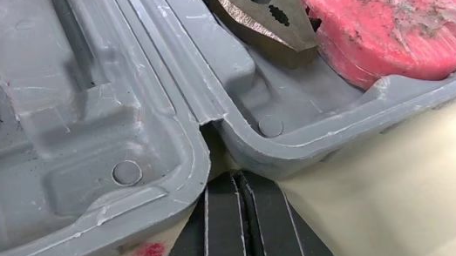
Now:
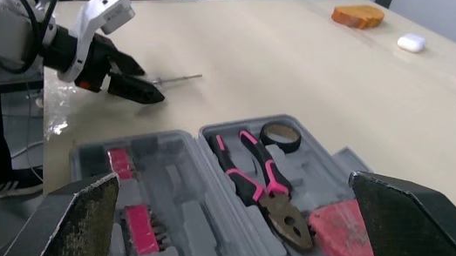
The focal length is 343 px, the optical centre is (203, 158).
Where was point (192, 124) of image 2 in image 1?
out of view
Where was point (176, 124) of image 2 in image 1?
out of view
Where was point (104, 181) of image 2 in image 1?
on the gripper
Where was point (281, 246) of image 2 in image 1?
[241, 53]
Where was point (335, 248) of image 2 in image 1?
[370, 47]
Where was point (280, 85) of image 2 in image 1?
out of view
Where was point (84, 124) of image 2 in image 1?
out of view
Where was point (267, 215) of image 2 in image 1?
out of view
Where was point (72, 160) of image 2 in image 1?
out of view
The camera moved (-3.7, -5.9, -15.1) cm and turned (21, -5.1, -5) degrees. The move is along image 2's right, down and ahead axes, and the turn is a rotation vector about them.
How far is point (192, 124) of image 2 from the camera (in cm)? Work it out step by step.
In image 1: out of view, so can't triangulate
Depth by eye ≈ 40.3 cm
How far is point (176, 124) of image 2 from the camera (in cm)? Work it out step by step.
In image 1: out of view, so can't triangulate
Depth by eye ≈ 40.2 cm
